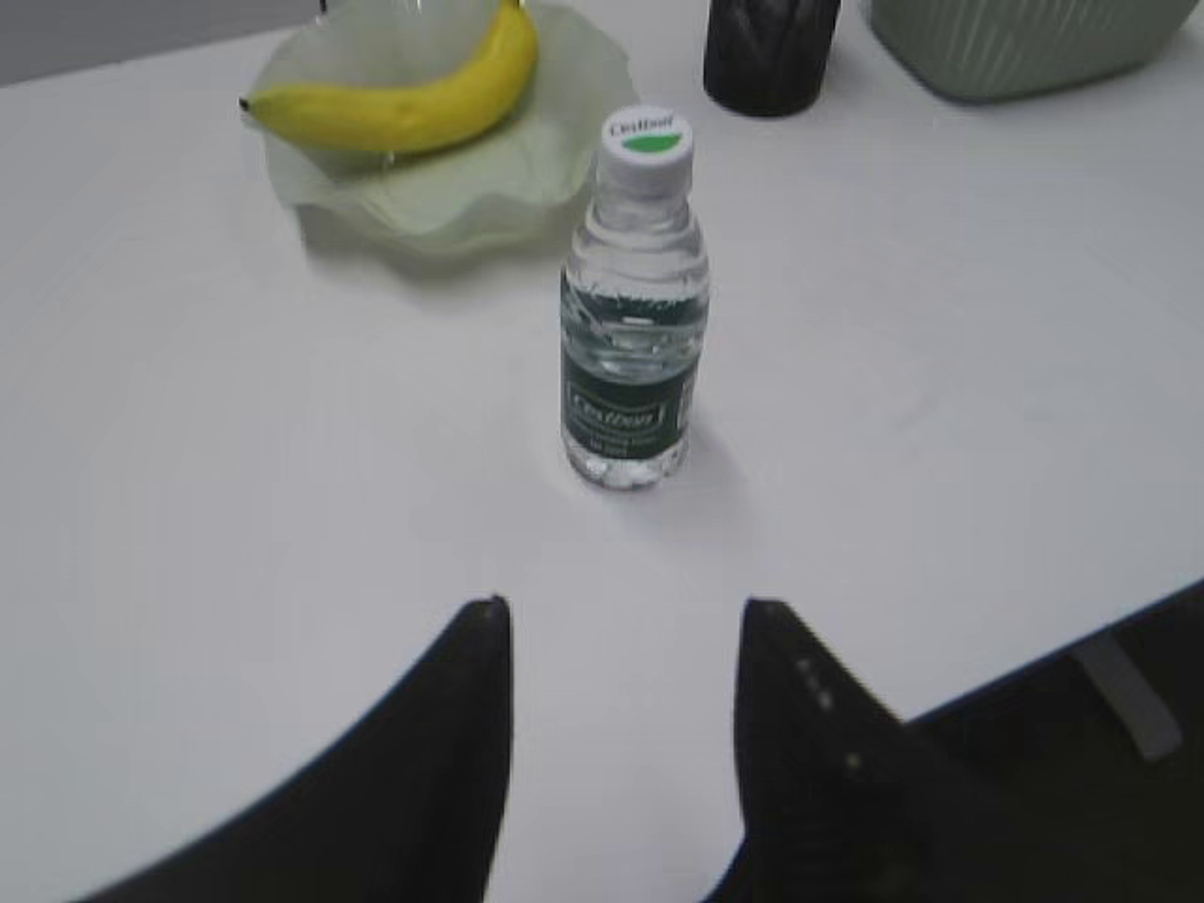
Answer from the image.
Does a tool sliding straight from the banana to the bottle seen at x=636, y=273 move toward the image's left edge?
no
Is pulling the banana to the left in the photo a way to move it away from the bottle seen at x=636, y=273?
yes
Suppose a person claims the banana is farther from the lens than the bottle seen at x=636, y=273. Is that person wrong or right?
right
